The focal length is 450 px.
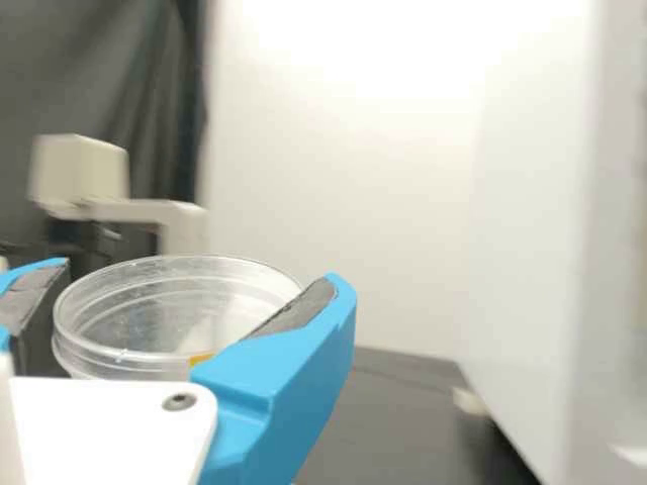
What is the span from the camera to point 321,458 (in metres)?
0.412

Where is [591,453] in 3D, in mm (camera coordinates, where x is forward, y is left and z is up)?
(290, -171, -135)

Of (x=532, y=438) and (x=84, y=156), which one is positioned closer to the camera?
(x=532, y=438)

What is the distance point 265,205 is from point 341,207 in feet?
0.723

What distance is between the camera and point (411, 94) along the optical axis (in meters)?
1.145

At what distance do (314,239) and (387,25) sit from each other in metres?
0.580

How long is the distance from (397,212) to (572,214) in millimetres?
851

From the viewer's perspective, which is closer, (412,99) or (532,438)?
(532,438)

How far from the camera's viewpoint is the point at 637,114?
285 millimetres

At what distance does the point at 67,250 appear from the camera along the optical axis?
506 millimetres

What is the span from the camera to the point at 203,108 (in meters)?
1.344

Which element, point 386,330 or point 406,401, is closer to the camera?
point 406,401

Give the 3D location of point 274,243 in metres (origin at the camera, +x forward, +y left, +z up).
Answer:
(1.260, 0.135, -0.003)

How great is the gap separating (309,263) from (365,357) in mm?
500

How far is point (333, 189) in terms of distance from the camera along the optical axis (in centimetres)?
120.9

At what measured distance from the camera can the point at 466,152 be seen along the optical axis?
1.102 metres

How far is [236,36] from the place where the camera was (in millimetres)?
1311
